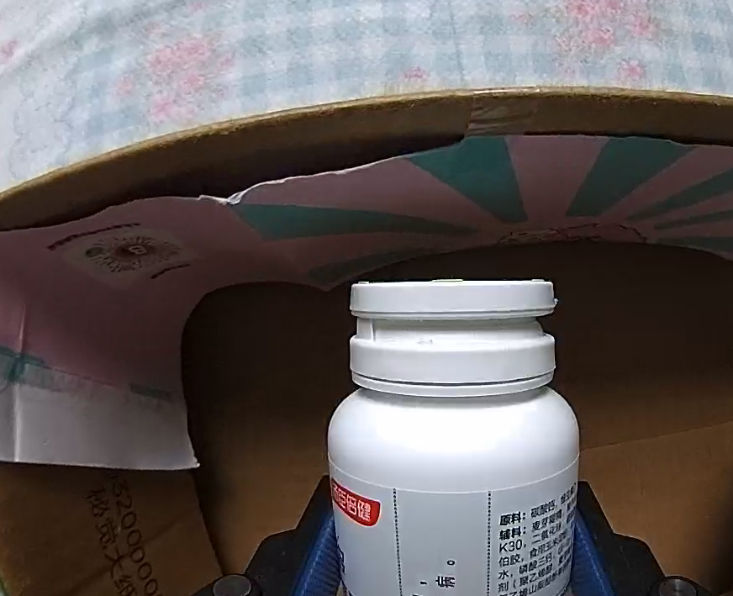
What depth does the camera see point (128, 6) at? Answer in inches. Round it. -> 8 in.
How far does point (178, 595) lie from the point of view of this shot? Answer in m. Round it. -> 0.13 m.
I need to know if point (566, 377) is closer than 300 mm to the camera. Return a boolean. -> True
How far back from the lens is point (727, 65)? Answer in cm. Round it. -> 16 cm.
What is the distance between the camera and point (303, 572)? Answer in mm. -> 81 mm.
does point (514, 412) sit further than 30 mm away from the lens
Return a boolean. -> True
